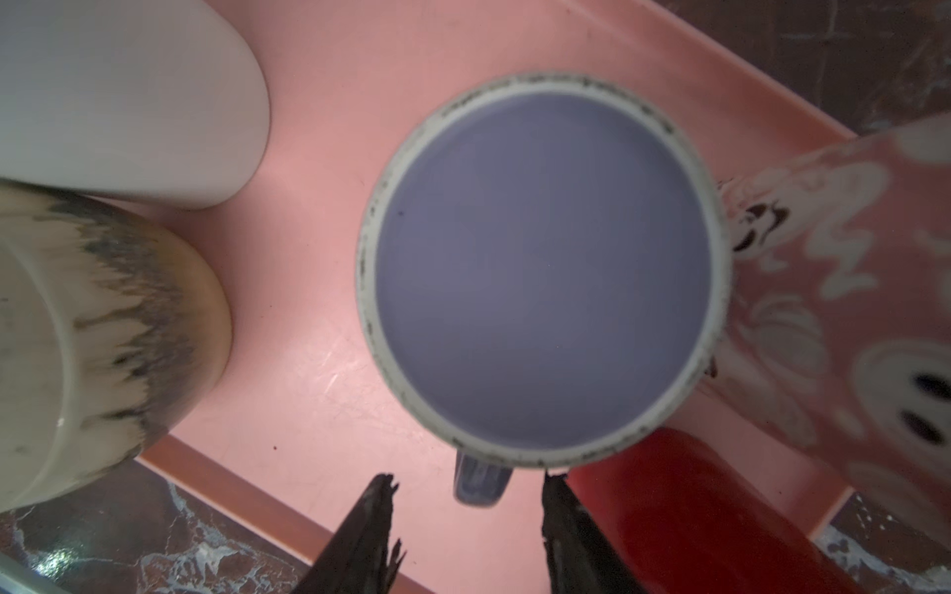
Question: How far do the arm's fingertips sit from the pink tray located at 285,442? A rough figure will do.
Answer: Looks like 12 centimeters.

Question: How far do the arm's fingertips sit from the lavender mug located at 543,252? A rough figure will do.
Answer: Looks like 7 centimeters.

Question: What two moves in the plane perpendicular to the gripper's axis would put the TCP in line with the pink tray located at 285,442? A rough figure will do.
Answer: Move 9 centimeters to the left and 5 centimeters down.

